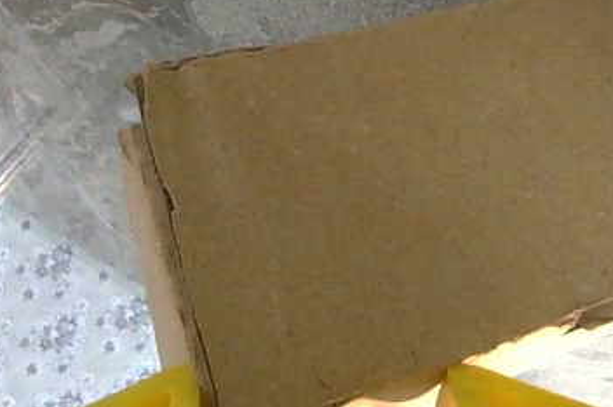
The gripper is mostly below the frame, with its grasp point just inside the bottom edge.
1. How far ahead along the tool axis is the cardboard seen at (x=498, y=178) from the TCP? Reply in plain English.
The approach depth from the fingertips to the cardboard is about 15 mm.
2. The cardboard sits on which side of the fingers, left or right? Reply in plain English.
The cardboard is positioned to the gripper's right.
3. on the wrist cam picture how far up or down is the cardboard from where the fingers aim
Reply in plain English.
Measured in the wrist cam image, the cardboard's vertical distance from the end effector's aim line is 26 mm up.
